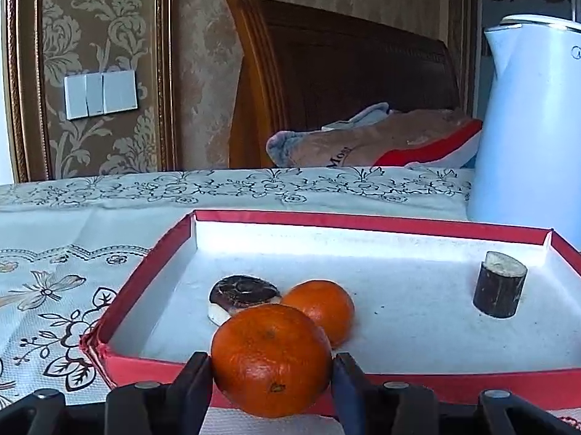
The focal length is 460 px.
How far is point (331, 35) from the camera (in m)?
1.440
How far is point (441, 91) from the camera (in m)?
2.308
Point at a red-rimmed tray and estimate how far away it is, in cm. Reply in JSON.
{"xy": [407, 272], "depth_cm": 34.7}
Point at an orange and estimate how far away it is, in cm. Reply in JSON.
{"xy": [270, 355], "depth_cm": 14.1}
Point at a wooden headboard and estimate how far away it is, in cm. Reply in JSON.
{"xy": [312, 66], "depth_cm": 134.5}
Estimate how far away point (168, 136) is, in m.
1.071
